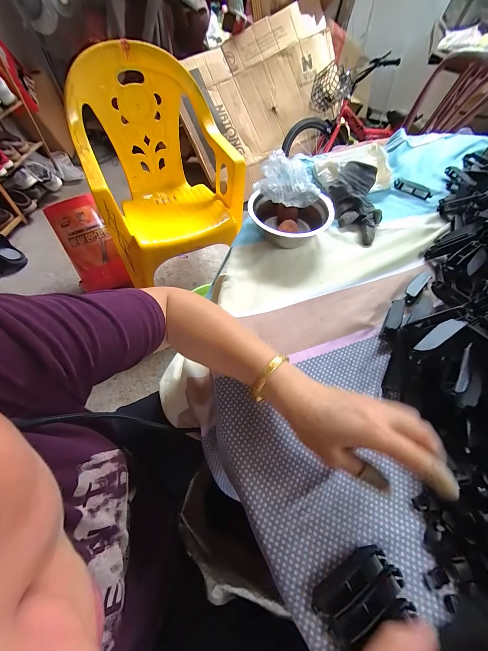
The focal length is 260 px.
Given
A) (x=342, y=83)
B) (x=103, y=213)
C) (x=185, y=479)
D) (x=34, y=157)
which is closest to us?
(x=185, y=479)

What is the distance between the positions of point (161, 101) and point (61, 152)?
144.7 centimetres

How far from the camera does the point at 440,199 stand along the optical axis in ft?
1.746

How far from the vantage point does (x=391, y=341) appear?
0.338 meters

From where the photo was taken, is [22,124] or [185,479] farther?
[22,124]

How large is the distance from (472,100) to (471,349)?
5.010ft

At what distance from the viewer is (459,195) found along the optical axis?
1.674 feet

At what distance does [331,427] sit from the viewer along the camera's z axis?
213 millimetres

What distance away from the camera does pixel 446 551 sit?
23.8 centimetres

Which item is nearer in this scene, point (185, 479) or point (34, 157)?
point (185, 479)

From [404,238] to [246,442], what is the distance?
440 mm

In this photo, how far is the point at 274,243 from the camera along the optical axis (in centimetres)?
44.1

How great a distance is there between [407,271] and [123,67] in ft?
4.147

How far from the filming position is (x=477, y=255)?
404 millimetres

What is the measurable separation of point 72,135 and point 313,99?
1.639 m

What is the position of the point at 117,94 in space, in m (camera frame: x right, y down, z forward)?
(-0.497, -0.907, 1.017)

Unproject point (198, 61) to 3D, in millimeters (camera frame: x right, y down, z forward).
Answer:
(-324, -1863, 1832)

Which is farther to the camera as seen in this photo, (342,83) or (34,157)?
(34,157)

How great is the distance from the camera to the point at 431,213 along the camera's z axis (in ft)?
1.681

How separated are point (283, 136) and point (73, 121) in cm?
161.7

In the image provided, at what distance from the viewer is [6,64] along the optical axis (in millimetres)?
1518

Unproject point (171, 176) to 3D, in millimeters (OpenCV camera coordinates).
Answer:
(-347, -711, 1241)

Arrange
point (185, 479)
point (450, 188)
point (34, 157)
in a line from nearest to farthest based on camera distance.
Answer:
point (185, 479)
point (450, 188)
point (34, 157)
